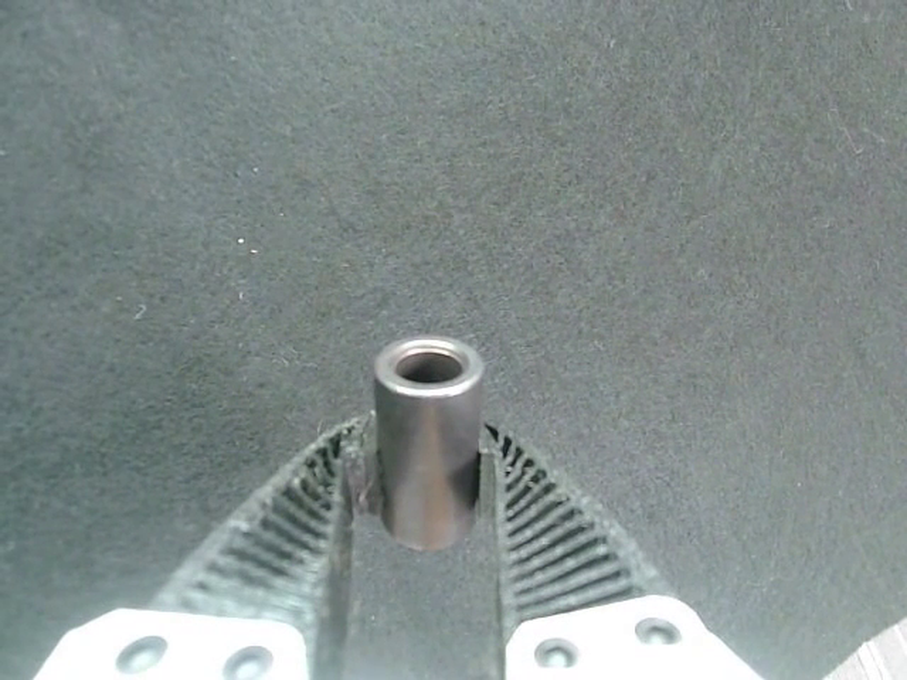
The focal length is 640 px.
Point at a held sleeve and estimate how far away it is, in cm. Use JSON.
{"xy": [427, 404], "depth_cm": 10.9}
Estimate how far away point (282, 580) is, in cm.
8.8
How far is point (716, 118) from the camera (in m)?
0.222
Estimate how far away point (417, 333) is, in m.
0.174
